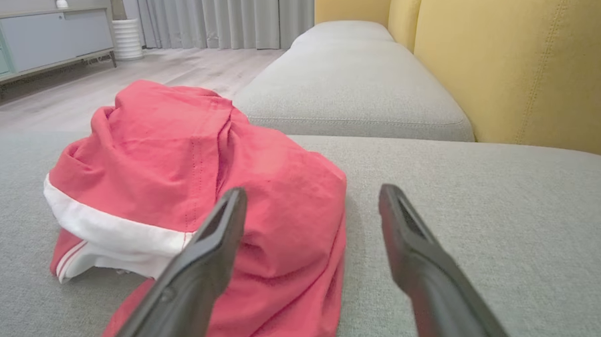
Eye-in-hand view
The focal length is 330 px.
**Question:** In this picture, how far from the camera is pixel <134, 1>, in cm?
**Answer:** 373.8 cm or so.

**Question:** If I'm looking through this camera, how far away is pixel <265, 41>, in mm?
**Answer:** Its depth is about 3883 mm.

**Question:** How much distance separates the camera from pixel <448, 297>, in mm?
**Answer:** About 67 mm.

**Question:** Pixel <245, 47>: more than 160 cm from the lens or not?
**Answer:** Yep

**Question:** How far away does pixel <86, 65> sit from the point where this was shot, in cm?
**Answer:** Depth: 317.3 cm.

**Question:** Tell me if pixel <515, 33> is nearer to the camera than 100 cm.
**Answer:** Yep

